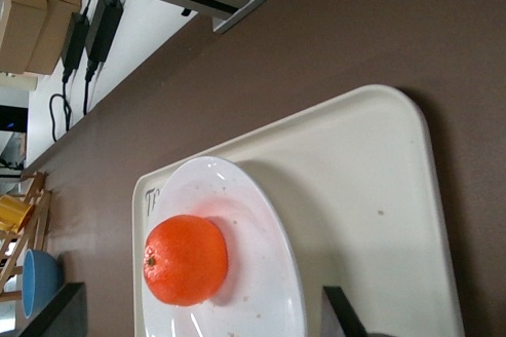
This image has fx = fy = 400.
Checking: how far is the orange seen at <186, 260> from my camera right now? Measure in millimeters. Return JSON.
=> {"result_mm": 295}
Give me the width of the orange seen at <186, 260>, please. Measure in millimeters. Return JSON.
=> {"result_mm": 64}
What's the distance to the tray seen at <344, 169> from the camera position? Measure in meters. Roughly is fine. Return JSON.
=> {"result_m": 0.25}
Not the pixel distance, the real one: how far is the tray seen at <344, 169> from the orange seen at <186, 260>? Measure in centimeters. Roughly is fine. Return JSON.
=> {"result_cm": 13}
